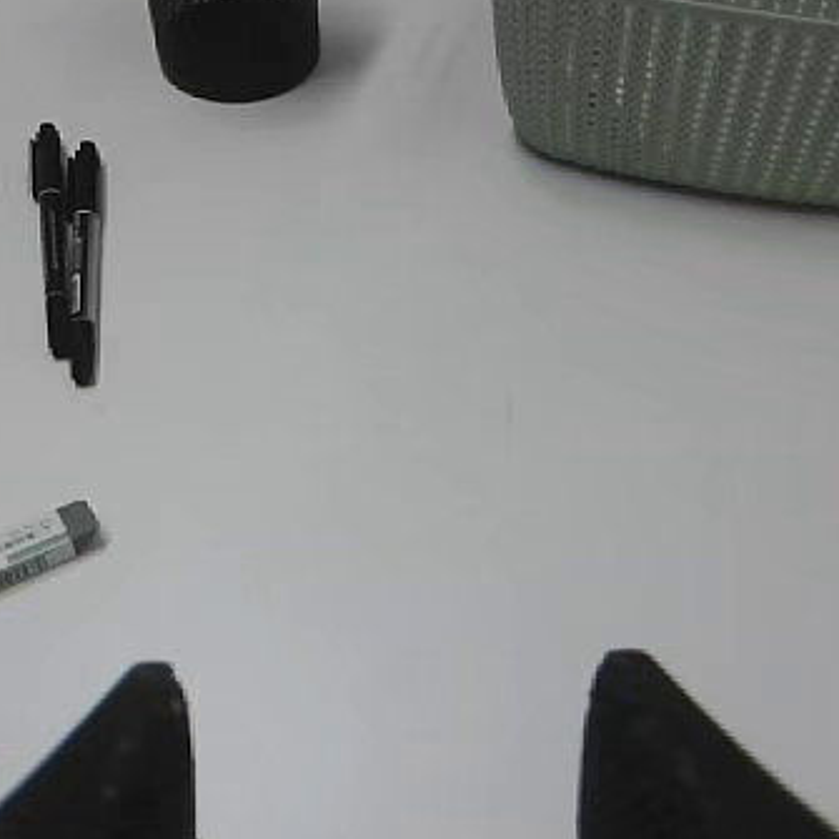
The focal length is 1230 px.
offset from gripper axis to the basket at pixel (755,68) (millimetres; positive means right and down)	(139, -29)
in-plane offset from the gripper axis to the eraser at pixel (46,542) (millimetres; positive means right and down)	(-107, 103)
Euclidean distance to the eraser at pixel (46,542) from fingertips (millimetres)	297
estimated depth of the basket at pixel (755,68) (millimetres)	452
